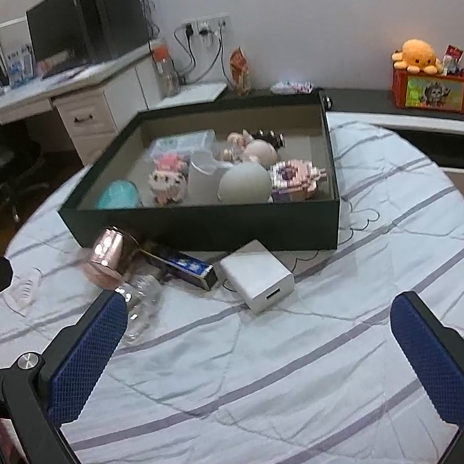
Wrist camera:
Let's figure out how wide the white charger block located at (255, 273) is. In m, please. Just about 0.041 m.
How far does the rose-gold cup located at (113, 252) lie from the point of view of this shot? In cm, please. 25.7 cm from the camera.
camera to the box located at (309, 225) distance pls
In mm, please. It's about 254 mm away.
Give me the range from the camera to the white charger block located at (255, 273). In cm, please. Approximately 23.8 cm.
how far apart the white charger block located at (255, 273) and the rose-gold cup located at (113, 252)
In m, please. About 0.127 m, straight-line.
